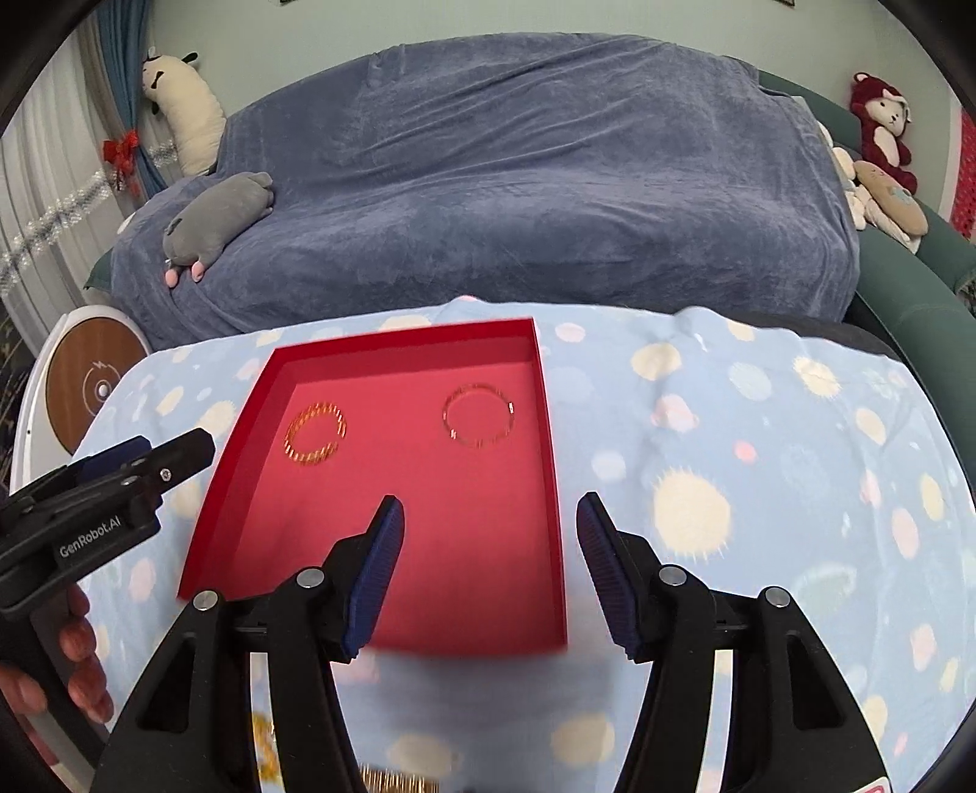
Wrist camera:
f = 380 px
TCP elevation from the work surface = 10.3 cm
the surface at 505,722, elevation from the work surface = 0.0 cm
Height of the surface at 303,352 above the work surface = 4.0 cm
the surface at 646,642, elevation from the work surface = 14.4 cm
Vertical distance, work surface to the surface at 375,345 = 3.7 cm
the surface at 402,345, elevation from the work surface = 3.4 cm
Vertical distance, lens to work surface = 22.4 cm
